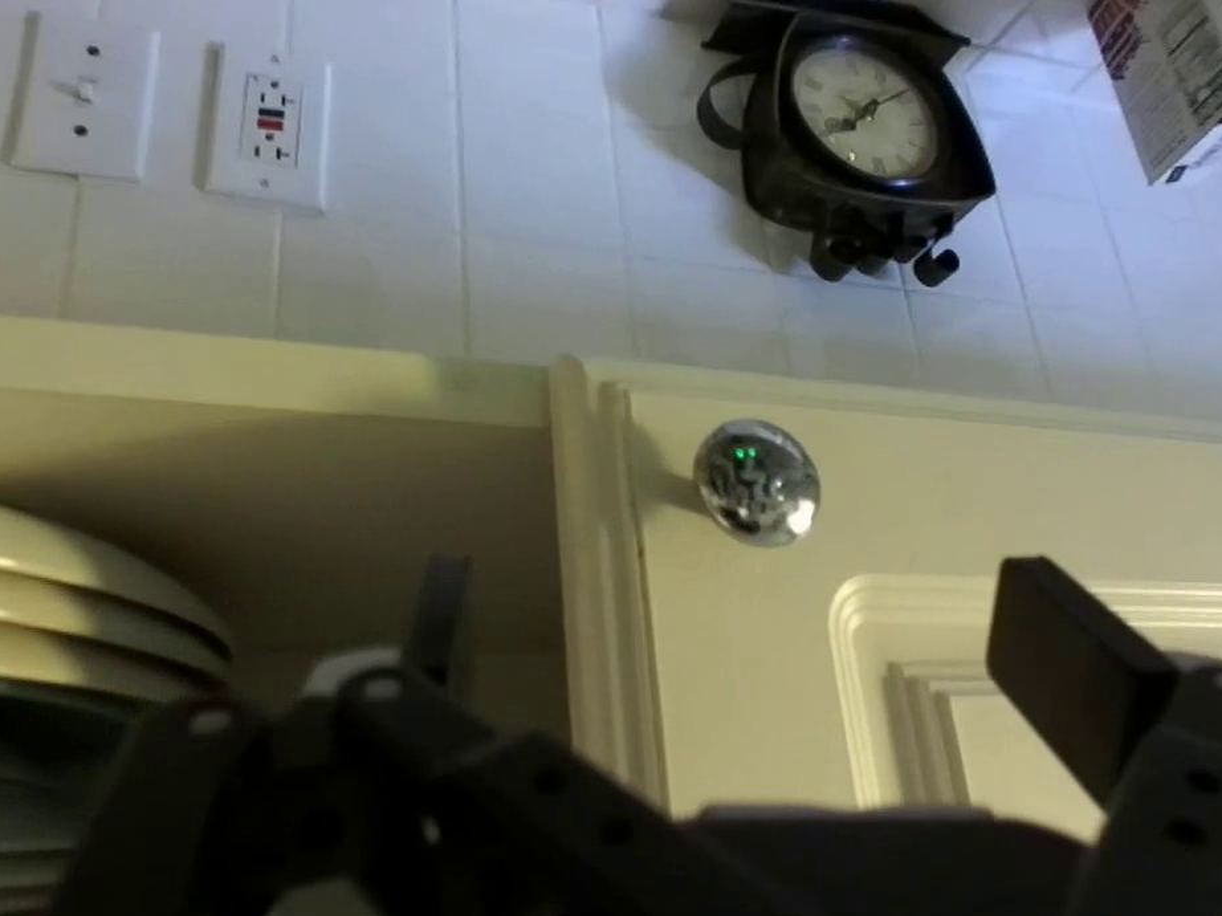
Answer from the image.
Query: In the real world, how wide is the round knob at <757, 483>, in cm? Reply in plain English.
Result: The round knob at <757, 483> measures 2.9 cm across.
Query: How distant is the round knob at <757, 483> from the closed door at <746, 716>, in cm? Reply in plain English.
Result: Measured point to point, the closed door at <746, 716> and the round knob at <757, 483> are 5.1 cm apart.
